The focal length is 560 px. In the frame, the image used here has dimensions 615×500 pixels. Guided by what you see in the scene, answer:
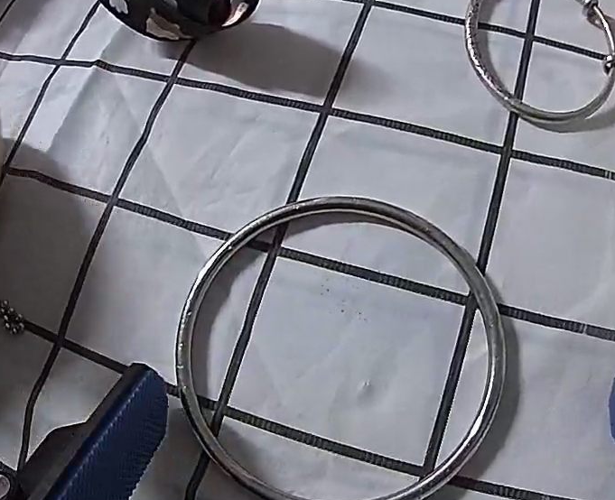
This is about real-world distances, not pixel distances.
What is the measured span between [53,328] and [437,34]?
0.13 m

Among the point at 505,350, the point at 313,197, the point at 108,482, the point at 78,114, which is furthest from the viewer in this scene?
the point at 78,114

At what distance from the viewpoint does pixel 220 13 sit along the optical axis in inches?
5.33

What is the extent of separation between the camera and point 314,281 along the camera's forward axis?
126mm

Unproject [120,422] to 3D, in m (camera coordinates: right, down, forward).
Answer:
(-0.036, 0.032, 0.097)

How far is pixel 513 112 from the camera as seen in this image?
131mm

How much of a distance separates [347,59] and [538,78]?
5.2 cm

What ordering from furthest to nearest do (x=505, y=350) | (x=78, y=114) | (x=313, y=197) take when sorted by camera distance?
(x=78, y=114) → (x=313, y=197) → (x=505, y=350)

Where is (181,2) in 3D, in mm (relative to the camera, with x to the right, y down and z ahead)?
(-35, -64, 134)

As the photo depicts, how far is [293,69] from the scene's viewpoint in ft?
0.48

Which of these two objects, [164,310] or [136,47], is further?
[136,47]

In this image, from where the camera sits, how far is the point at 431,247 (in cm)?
12.4

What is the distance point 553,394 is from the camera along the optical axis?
0.11 m

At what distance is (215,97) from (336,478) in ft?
0.33

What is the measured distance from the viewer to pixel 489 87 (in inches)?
5.26

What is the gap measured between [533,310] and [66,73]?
15.3cm

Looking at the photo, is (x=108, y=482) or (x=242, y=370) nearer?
(x=108, y=482)

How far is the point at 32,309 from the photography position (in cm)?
13.6

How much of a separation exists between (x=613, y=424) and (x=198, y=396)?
0.09 metres

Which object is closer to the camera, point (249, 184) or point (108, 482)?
point (108, 482)

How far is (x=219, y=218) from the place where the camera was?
5.34 inches

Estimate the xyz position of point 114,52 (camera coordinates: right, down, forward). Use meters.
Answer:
(-0.062, -0.061, 0.160)

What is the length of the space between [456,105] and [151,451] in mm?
110
